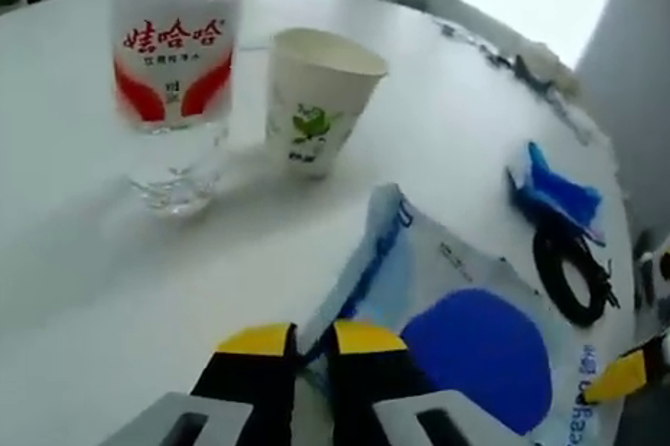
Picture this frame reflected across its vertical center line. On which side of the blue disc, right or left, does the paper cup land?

right

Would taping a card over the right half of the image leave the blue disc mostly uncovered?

no

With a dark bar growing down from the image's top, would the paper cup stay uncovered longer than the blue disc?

no

